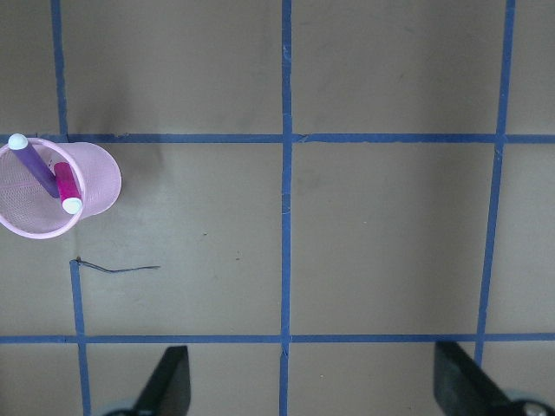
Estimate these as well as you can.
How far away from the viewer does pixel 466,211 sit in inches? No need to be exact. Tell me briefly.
Close to 18 inches.
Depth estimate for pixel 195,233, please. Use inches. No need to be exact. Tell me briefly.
Estimated at 18 inches.
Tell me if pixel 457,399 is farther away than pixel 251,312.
No.
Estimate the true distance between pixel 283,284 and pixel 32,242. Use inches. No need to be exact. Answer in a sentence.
It comes to 12 inches.
